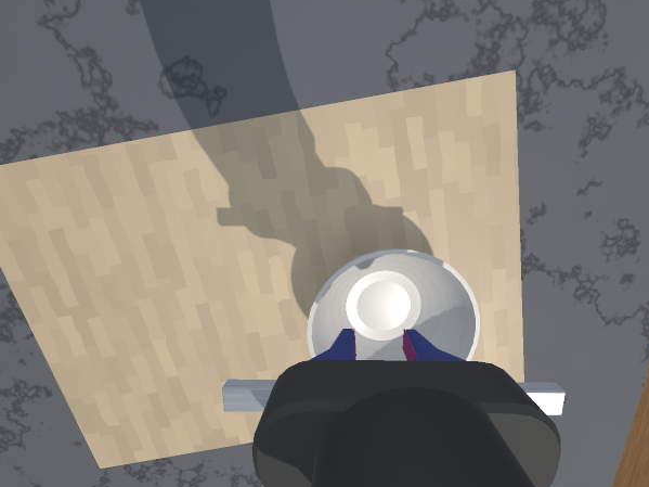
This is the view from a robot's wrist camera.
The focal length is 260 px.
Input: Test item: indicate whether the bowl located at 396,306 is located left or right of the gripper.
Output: Right for the bowl located at 396,306.
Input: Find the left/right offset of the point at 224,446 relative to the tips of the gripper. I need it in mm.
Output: From here, 134 millimetres left.
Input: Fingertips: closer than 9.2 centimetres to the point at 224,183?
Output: No
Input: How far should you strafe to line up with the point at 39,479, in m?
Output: Looks like 0.311 metres left.
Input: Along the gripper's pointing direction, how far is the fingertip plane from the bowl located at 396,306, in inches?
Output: About 2.6 inches.
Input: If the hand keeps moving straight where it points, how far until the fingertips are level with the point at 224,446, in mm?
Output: 71 millimetres more.
